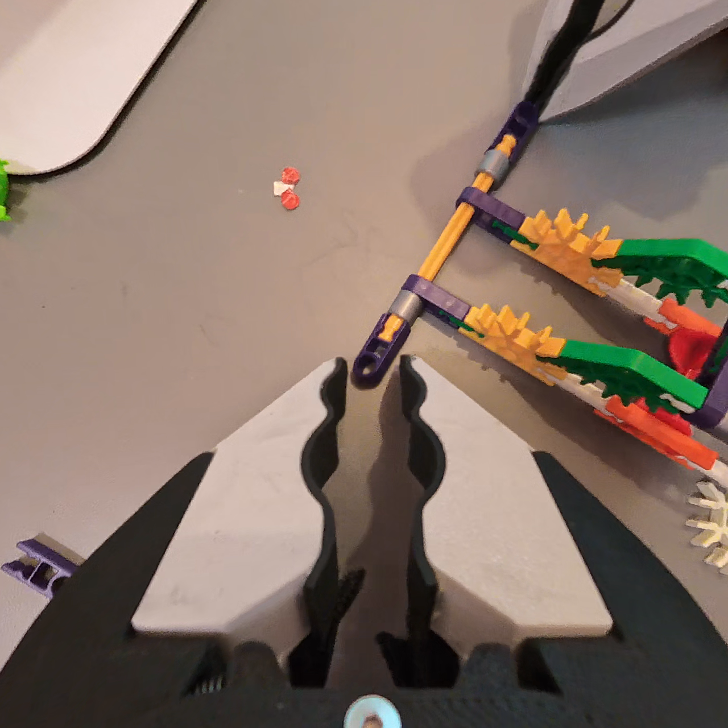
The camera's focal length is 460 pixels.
Tell me the distance from the camera to the toy construction model at (686, 336). 152 mm.
what depth is the yellow rod at (452, 243) at 162 mm.
Given point (673, 642) and the grey worktop at (186, 336), return the one farther from the camera. The grey worktop at (186, 336).
Depth reading at point (146, 286)? 160 mm.
